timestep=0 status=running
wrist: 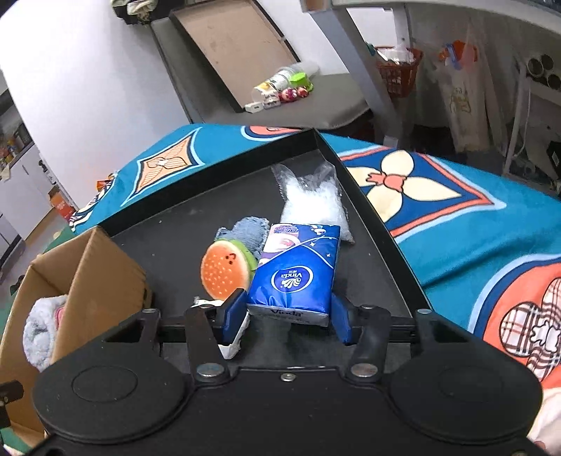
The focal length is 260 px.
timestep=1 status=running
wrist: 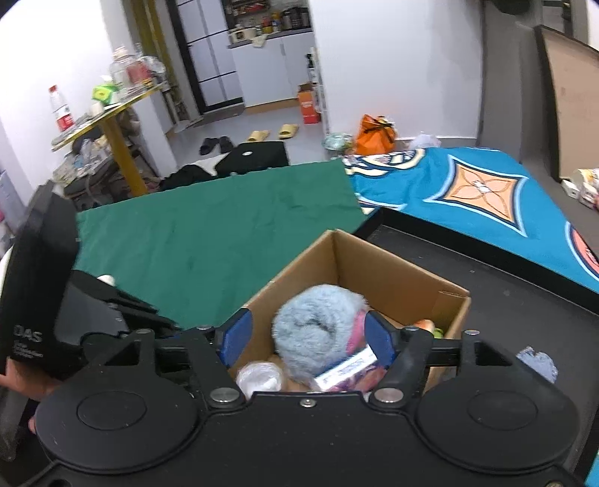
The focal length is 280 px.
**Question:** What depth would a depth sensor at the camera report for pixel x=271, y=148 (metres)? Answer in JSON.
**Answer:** {"answer_m": 1.264}

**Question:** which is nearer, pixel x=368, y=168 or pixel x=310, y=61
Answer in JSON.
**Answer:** {"answer": "pixel x=368, y=168"}

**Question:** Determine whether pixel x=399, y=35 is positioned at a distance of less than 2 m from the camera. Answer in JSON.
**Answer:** {"answer": true}

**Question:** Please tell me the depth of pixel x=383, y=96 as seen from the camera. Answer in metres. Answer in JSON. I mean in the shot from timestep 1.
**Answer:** {"answer_m": 1.297}

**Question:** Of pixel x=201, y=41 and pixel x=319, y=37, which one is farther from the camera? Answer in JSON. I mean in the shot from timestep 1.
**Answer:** {"answer": "pixel x=201, y=41"}

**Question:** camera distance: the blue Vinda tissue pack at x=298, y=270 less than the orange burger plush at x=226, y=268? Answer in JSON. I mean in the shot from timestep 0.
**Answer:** {"answer": true}

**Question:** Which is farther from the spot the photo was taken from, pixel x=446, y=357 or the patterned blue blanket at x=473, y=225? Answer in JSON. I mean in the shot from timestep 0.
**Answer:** {"answer": "patterned blue blanket at x=473, y=225"}

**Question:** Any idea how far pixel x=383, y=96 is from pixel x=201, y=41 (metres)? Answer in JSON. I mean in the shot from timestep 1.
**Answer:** {"answer_m": 2.424}

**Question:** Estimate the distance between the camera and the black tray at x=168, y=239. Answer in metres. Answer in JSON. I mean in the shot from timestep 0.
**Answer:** {"answer_m": 0.311}

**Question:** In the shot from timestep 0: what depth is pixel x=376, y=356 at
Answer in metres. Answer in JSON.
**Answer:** {"answer_m": 0.061}

